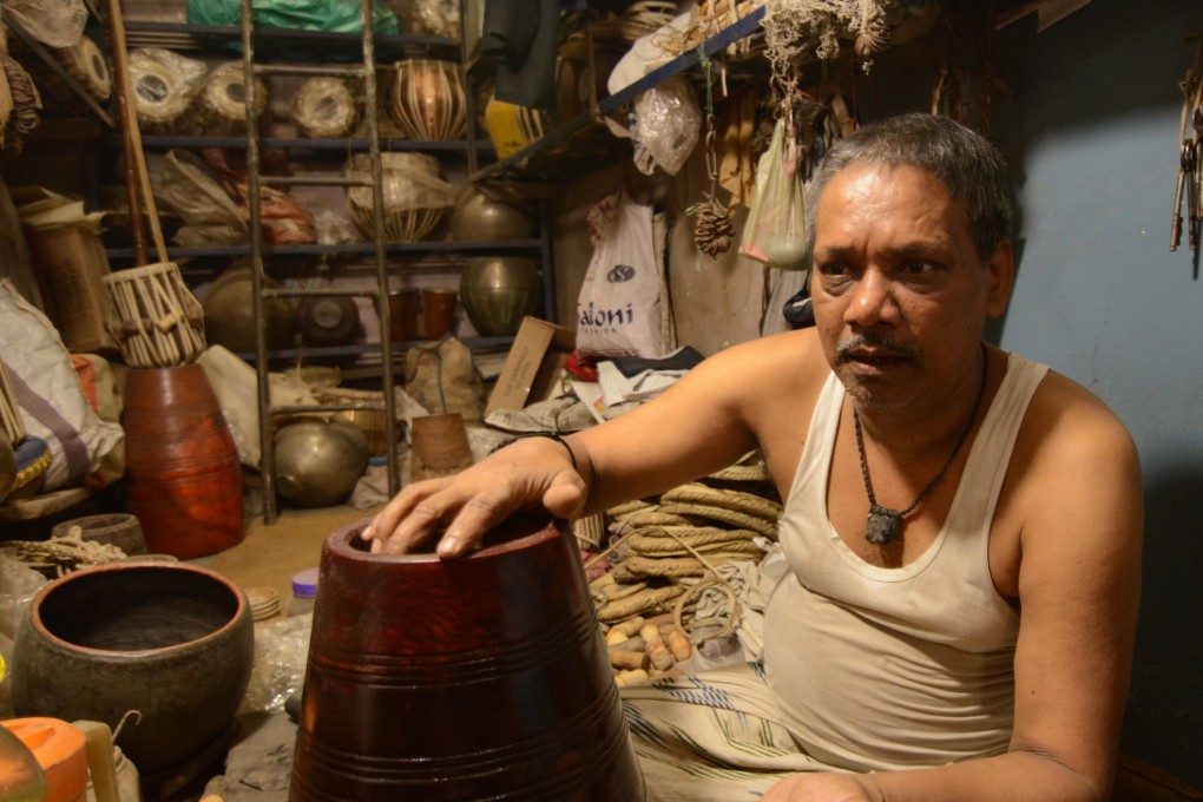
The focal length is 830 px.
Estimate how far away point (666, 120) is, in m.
3.174
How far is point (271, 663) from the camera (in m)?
2.479
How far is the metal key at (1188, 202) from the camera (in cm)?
160.5
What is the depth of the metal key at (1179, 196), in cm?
162.2
